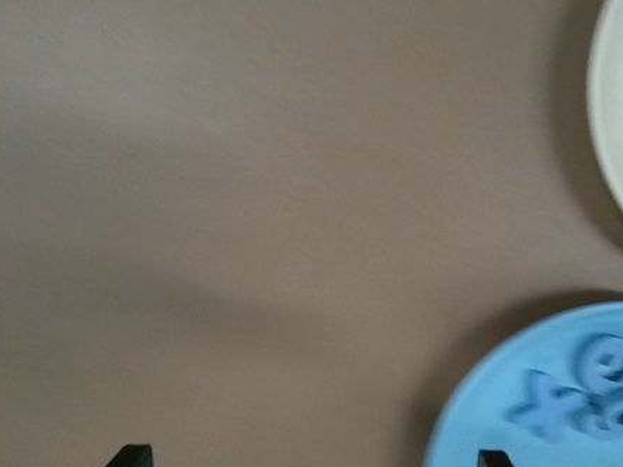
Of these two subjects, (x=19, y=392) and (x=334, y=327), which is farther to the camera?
(x=19, y=392)

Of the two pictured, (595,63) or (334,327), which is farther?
(334,327)

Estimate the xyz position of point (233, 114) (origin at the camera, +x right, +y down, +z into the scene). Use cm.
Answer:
(-4.0, -6.1, 29.1)

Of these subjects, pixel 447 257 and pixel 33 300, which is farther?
pixel 33 300

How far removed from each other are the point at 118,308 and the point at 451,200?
0.188m

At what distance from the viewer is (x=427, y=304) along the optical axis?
28.5 cm

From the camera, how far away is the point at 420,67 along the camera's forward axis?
10.95 inches

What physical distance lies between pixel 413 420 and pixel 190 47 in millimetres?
229

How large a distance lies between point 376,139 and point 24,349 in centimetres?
22.6

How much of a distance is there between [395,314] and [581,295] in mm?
97

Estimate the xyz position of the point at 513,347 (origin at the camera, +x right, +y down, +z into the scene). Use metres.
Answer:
(0.098, 0.055, 0.257)

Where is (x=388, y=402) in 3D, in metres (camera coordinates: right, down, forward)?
(0.042, 0.092, 0.291)

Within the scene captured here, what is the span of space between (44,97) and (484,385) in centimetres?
27.3

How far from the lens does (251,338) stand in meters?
0.298

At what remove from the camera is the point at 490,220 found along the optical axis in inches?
10.97

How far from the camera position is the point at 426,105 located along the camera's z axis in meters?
0.279

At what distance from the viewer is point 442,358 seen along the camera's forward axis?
28.6 cm

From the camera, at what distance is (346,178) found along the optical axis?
28.6 centimetres

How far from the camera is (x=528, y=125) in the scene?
0.897 ft

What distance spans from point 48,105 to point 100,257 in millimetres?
84

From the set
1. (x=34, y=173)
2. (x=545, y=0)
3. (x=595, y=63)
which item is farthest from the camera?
(x=34, y=173)

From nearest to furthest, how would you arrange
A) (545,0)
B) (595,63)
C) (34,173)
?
1. (595,63)
2. (545,0)
3. (34,173)

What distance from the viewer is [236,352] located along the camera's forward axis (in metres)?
0.299
